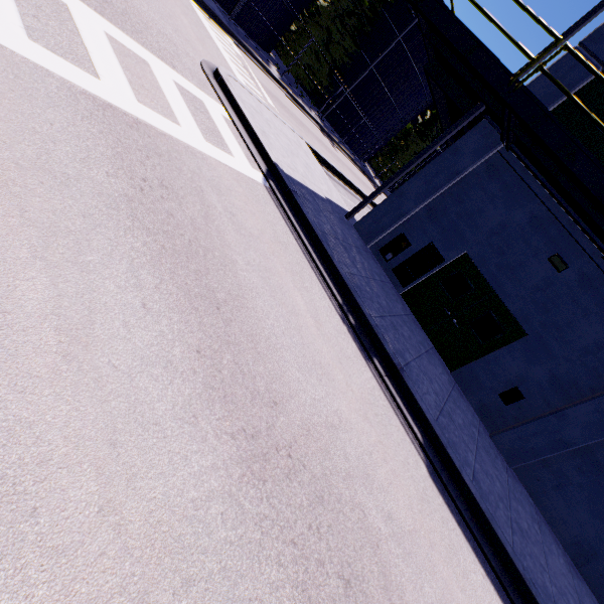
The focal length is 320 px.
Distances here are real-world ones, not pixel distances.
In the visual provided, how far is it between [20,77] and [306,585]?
5.75 meters

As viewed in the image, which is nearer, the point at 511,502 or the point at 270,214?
the point at 270,214

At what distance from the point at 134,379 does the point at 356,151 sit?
132 feet

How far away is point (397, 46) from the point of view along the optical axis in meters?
30.3

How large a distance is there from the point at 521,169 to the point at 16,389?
1170cm

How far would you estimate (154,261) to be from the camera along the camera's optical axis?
3.46 meters

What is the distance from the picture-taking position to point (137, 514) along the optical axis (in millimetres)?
2053

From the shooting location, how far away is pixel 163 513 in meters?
2.17

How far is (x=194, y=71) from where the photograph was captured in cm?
846

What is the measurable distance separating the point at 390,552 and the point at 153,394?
10.7 ft

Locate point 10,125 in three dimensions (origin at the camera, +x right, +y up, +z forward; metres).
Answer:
(-2.73, 1.65, 3.05)

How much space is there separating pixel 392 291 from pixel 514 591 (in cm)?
732

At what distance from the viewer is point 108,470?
2072 mm

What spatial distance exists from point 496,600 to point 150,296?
6704 millimetres

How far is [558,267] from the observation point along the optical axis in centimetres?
875

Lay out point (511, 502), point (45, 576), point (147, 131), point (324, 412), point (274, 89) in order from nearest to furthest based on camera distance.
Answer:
point (45, 576) < point (324, 412) < point (147, 131) < point (511, 502) < point (274, 89)

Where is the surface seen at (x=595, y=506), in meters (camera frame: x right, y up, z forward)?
(7.67, -5.36, 8.31)

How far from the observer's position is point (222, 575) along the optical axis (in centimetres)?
223

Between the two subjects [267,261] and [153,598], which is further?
[267,261]

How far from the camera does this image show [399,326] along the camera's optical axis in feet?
28.2

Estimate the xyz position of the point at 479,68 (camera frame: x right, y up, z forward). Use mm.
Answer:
(3946, 5169, 7232)

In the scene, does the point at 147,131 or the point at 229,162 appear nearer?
the point at 147,131

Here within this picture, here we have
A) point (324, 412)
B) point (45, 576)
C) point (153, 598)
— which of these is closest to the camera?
point (45, 576)
